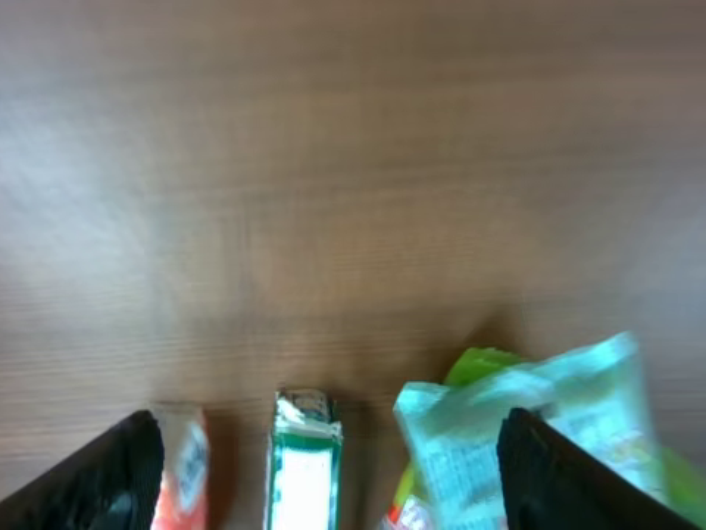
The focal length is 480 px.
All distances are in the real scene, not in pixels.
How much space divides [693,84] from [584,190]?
57mm

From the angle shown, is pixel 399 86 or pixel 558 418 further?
pixel 399 86

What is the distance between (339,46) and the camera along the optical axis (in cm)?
17.7

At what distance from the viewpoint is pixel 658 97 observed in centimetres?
18.5

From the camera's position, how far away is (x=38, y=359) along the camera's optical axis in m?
0.182

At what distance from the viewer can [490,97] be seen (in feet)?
0.596

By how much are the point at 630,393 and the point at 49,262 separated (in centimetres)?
21.1

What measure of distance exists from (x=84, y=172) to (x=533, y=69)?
6.85 inches

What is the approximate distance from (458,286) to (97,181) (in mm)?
144

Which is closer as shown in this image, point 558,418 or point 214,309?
point 558,418

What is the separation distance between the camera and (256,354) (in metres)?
0.186

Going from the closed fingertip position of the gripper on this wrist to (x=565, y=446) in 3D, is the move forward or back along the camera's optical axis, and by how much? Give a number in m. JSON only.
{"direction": "back", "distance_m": 0.018}

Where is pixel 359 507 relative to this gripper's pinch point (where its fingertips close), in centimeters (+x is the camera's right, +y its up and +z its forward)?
(0.7, -6.5, 9.9)

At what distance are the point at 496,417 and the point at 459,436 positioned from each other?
0.53 inches

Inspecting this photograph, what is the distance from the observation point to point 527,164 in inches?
7.27

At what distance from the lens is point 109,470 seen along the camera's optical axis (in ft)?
0.238

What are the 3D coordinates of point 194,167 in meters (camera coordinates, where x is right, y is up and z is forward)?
(-0.060, 0.037, 0.178)

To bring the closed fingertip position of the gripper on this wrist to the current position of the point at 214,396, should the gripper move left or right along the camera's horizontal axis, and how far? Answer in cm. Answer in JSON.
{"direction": "left", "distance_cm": 5.0}

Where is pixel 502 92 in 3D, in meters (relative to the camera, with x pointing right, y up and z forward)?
(0.056, 0.065, 0.182)

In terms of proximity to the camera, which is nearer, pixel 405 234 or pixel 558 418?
pixel 558 418

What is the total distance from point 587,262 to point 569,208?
23 mm

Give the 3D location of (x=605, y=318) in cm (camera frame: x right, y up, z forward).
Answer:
(9.9, -2.1, 19.2)

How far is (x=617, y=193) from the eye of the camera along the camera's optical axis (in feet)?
0.615

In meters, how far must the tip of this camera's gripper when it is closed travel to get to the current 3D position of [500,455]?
0.035

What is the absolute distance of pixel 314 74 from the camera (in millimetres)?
177
